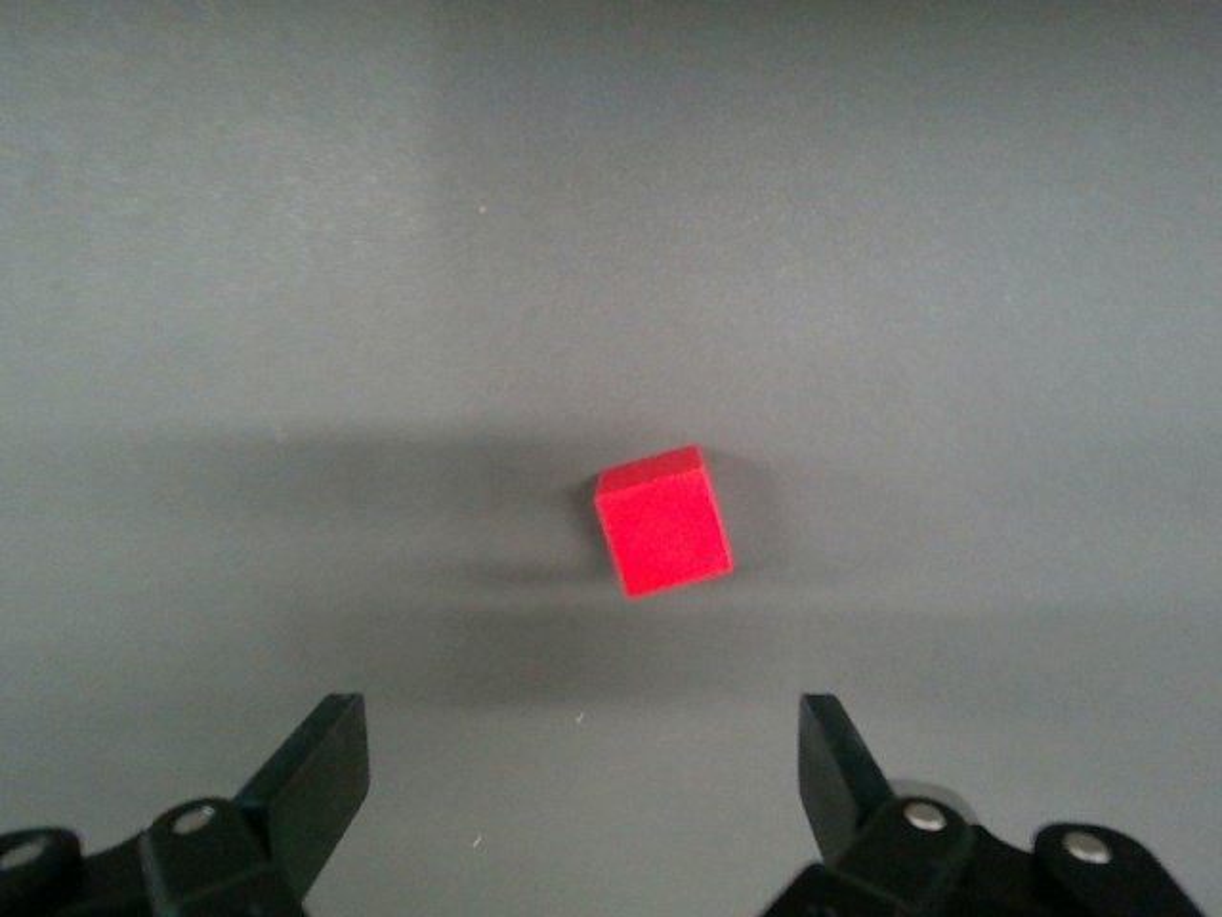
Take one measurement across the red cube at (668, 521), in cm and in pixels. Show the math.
Physical size: about 3.6 cm
Endpoints: (604, 540), (718, 507)
Size in pixels = sqrt((718 - 604)^2 + (540 - 507)^2) = 119 px
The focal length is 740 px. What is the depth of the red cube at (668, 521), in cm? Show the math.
Depth = focal length * physical size / size in pixels = 740 * 3.6 / 119 = 22.4 cm
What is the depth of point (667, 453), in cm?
25.6
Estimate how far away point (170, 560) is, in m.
0.270
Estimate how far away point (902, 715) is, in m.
0.277
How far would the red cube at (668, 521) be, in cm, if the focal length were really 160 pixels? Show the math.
Depth = focal length * physical size / size in pixels = 160 * 3.6 / 119 = 4.8 cm
